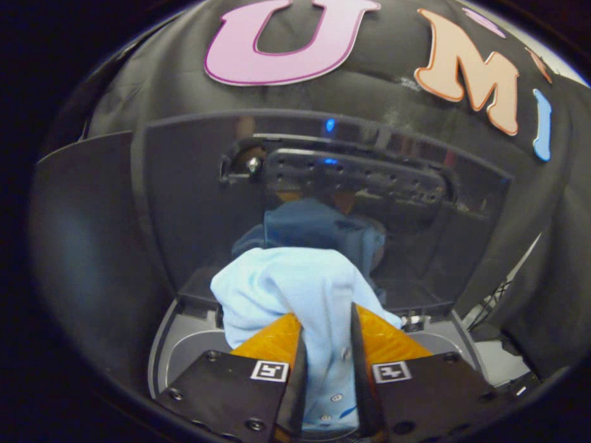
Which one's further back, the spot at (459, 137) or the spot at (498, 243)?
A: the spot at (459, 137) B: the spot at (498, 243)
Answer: B: the spot at (498, 243)
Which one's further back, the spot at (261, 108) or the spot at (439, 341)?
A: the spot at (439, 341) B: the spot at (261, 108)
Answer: B: the spot at (261, 108)
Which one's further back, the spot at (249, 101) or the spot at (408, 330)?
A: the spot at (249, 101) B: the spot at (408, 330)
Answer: A: the spot at (249, 101)
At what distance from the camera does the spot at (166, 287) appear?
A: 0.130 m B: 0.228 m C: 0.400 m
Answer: B: 0.228 m
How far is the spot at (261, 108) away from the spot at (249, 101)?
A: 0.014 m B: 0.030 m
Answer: B: 0.030 m
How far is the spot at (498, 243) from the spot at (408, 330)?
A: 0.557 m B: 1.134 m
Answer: A: 0.557 m
